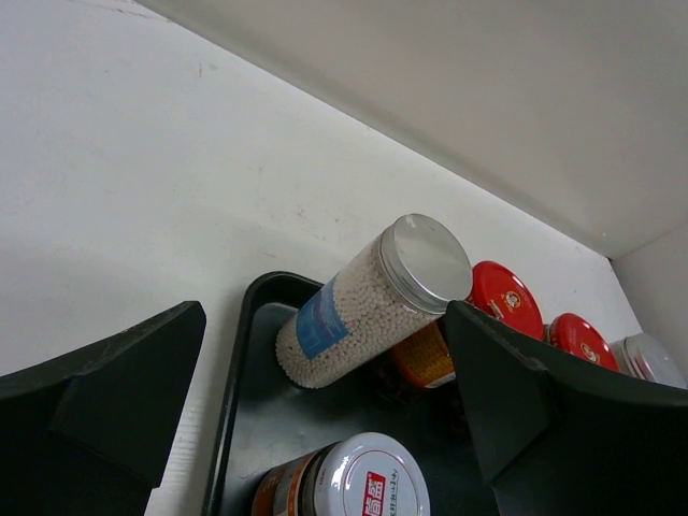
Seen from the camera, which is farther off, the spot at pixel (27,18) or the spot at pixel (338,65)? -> the spot at pixel (338,65)
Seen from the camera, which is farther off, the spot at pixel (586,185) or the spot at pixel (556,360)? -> the spot at pixel (586,185)
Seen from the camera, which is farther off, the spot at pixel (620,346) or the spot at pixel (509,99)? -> the spot at pixel (509,99)
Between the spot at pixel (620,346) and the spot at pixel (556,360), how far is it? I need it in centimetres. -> 30.2 centimetres
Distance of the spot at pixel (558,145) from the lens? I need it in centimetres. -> 63.8 centimetres
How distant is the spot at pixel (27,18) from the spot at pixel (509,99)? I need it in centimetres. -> 55.1 centimetres
